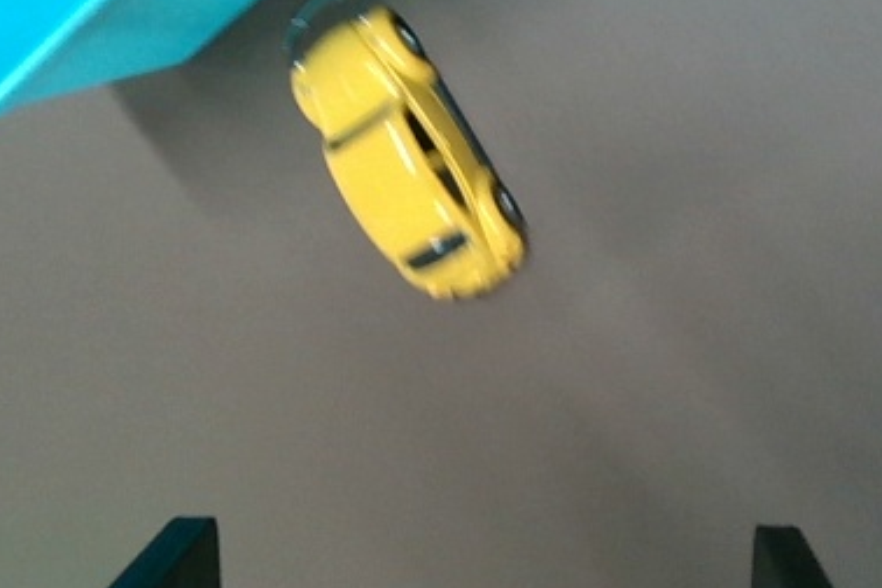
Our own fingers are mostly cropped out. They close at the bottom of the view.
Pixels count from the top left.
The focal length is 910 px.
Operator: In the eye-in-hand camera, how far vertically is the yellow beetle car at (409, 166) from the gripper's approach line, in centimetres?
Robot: up by 7.2cm
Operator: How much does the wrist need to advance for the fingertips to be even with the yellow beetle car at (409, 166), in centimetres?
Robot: 14.9cm
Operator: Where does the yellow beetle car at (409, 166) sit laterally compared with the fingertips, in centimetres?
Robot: left by 3.5cm
